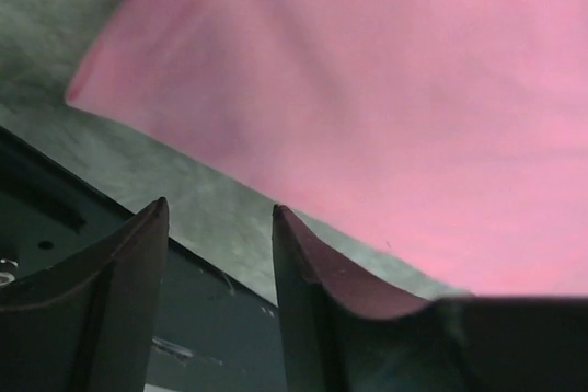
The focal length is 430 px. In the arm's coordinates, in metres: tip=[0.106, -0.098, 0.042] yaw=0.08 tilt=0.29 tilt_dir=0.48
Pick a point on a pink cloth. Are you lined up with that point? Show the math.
Pink cloth: pixel (367, 55)
Where the gripper would land: (198, 141)
Error right in the picture ≈ 0.067 m
Error up in the picture ≈ 0.032 m
Picture right, in the arm's axes = (cos(yaw), sin(yaw)) = (cos(0.08), sin(0.08)) = (0.997, 0.080)
Picture up, in the arm's axes = (-sin(yaw), cos(yaw)) = (-0.080, 0.997)
Move = error right · picture right + error up · picture up = 0.067 · (0.997, 0.080) + 0.032 · (-0.080, 0.997) = (0.064, 0.037) m
Target = tip + move = (0.106, -0.098) + (0.064, 0.037) = (0.170, -0.061) m
Length of the move = √(0.064² + 0.037²) = 0.074 m
Lined up (within 0.02 m)? 0.074 ≥ 0.02, so no
